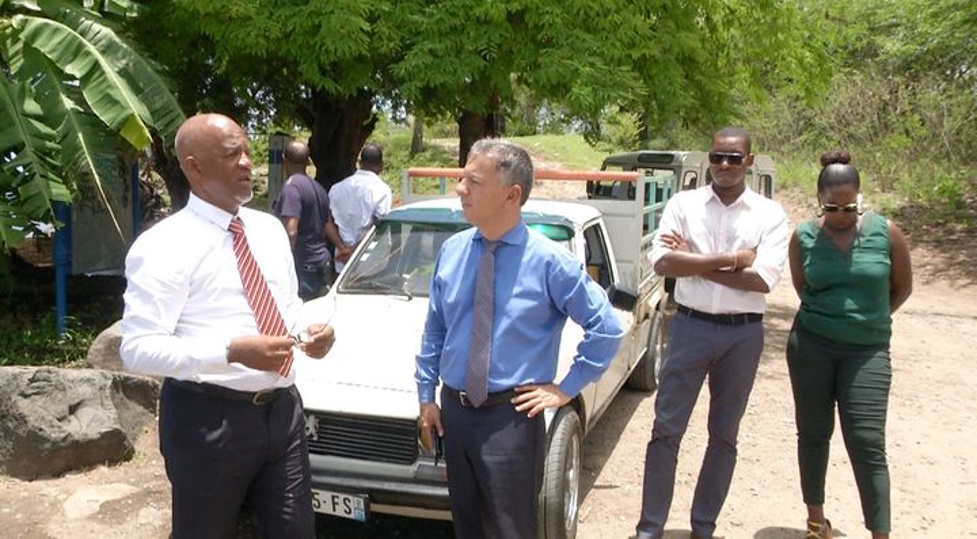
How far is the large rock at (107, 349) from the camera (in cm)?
641.4
